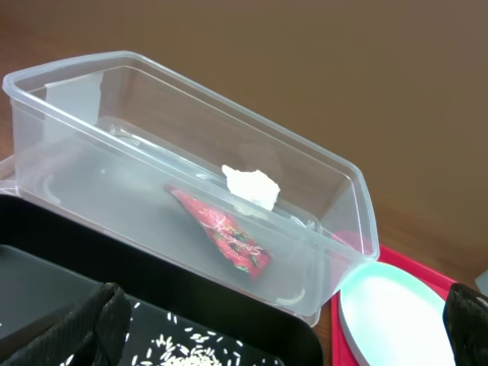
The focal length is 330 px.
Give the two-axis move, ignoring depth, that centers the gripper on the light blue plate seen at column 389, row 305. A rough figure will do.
Right: 12 cm; down: 23 cm.
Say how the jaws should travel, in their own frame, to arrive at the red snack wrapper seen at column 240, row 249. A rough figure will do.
Left: 4 cm; down: 10 cm; forward: 16 cm.
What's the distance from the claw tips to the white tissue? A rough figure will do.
~29 cm.
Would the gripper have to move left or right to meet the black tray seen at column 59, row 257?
Left.
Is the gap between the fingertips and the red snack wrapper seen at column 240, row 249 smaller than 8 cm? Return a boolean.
False
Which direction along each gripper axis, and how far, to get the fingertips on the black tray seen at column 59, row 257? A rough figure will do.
Left: 17 cm; down: 9 cm; forward: 12 cm.
